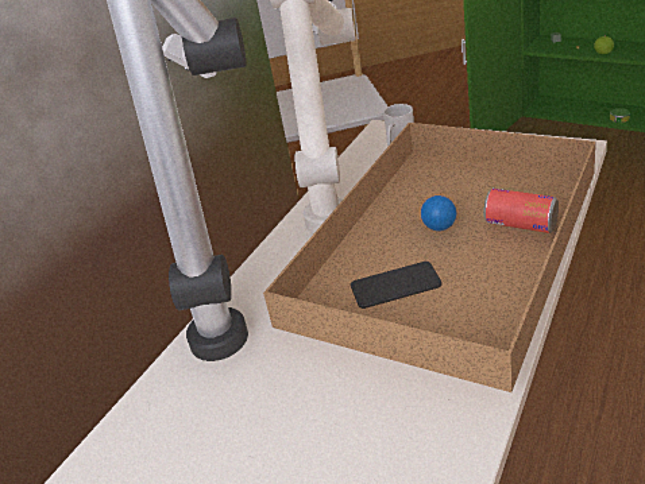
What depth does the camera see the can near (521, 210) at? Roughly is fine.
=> 1.2 metres
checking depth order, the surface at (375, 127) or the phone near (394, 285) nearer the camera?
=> the phone near (394, 285)
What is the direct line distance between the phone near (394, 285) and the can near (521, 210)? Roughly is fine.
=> 0.3 metres
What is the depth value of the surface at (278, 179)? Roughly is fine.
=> 1.9 metres
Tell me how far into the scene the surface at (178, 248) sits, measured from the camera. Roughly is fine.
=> 1.0 metres
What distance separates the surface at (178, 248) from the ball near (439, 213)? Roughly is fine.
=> 0.5 metres
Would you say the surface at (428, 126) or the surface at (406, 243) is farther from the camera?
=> the surface at (428, 126)
